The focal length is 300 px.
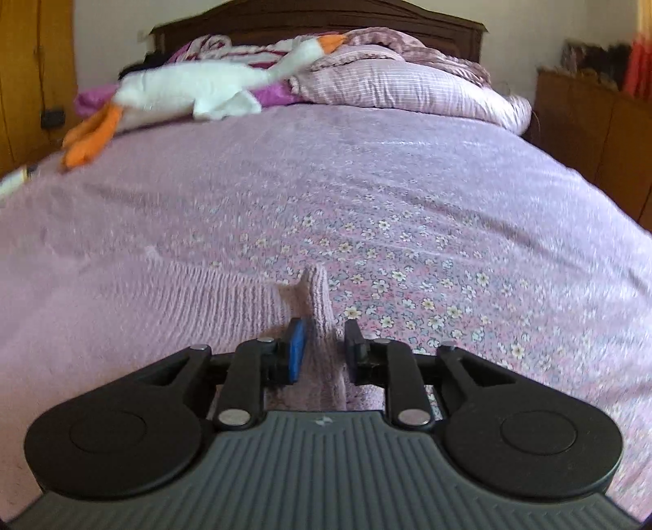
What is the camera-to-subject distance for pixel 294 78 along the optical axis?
2.762ft

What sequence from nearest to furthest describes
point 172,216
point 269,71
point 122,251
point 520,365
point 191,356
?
point 191,356
point 520,365
point 122,251
point 172,216
point 269,71

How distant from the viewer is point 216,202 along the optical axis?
31.1cm

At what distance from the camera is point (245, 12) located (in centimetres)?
135.6

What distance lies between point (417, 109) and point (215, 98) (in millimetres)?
638

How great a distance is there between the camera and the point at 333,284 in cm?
21.2

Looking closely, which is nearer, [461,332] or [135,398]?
[135,398]

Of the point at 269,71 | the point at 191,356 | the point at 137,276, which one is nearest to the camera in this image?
the point at 191,356

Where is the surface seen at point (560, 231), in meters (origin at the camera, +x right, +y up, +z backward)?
(0.288, 0.029, -0.293)

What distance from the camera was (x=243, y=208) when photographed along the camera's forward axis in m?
0.30

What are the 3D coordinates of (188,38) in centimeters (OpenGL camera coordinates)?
(-87.2, 138.1, -142.7)

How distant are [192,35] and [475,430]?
2.16m

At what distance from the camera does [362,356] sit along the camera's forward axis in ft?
0.32

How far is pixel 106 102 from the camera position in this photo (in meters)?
0.76

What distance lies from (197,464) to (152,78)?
1.04 m

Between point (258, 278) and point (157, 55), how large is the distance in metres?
2.11

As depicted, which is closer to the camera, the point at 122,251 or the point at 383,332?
the point at 383,332

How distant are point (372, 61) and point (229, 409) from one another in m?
1.04

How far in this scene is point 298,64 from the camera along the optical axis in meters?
0.89

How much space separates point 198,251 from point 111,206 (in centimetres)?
18.9

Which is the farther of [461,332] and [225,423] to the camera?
[461,332]

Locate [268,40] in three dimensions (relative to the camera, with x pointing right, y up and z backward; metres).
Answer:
(-0.342, 1.277, -1.459)

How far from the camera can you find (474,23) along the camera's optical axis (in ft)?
4.28
